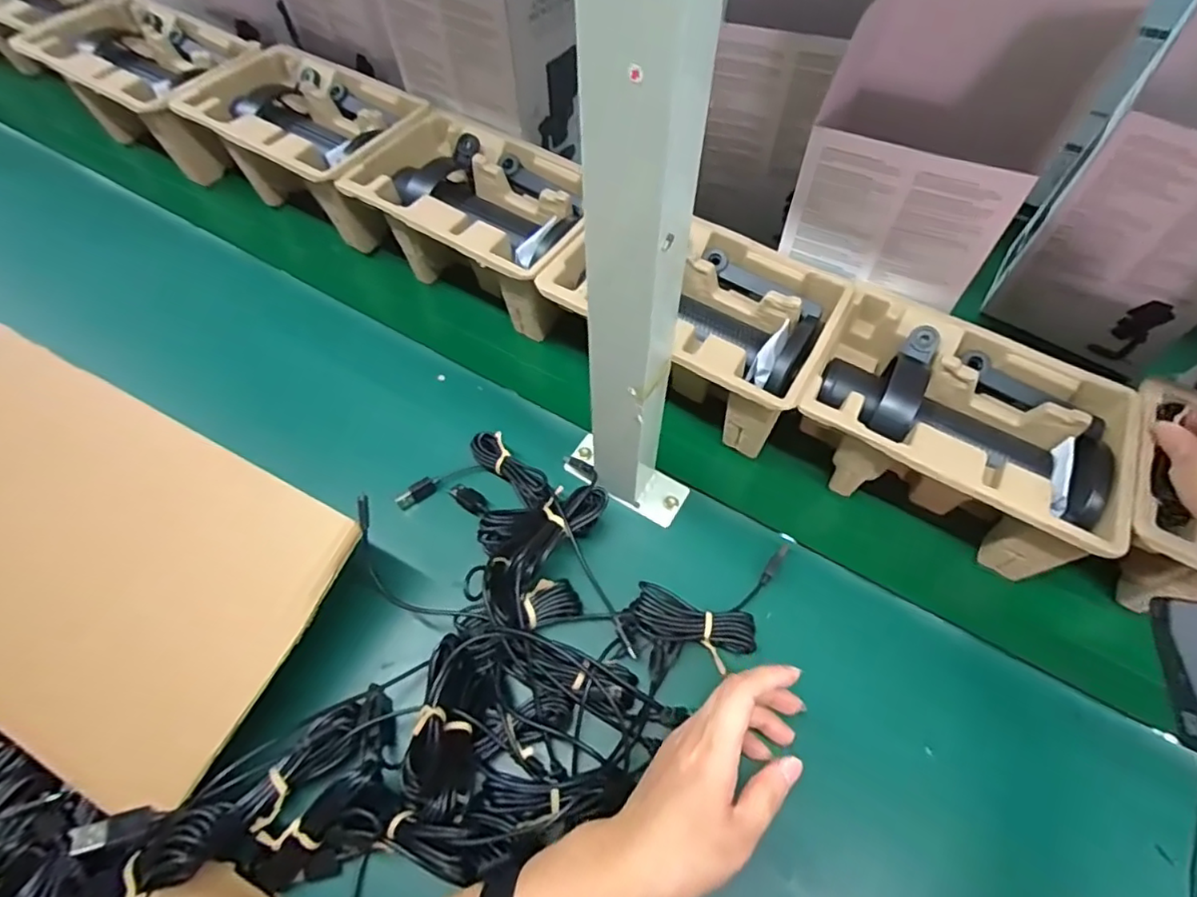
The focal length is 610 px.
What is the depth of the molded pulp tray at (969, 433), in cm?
48.1
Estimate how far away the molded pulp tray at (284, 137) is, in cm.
63.9
